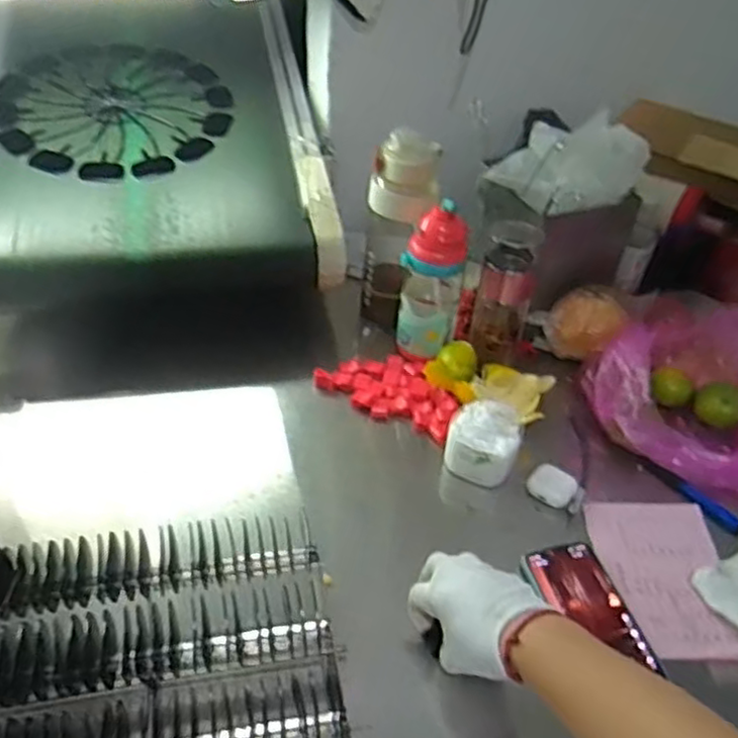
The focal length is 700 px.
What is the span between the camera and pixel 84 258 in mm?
856

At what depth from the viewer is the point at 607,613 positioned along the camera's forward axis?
2.115ft

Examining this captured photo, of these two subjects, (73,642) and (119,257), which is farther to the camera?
(119,257)

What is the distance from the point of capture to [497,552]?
0.75m

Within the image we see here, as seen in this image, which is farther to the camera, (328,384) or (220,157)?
(220,157)

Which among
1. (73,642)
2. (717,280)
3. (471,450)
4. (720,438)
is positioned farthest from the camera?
(717,280)

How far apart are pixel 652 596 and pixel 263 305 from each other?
2.136 ft

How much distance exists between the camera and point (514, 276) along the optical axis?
2.711 ft

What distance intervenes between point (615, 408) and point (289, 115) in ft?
2.06

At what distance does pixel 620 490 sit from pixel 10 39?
3.567 ft

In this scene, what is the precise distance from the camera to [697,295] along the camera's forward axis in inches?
39.14

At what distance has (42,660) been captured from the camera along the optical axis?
506 mm

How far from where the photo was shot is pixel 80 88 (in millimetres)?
1042

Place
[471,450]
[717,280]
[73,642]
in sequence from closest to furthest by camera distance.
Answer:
[73,642] → [471,450] → [717,280]

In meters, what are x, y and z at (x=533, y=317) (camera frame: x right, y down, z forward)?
(0.216, -0.066, 0.929)

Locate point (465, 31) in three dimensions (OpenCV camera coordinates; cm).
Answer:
(13.2, -46.1, 98.9)

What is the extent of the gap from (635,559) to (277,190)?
0.63m

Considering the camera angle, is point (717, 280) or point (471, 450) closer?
point (471, 450)

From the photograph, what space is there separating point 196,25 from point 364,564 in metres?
1.06

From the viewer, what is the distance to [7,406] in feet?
3.06

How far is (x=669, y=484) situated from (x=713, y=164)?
473mm

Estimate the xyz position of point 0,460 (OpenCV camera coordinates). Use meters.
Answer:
(-0.487, 0.121, 0.907)

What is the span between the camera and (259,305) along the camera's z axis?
104.4 centimetres
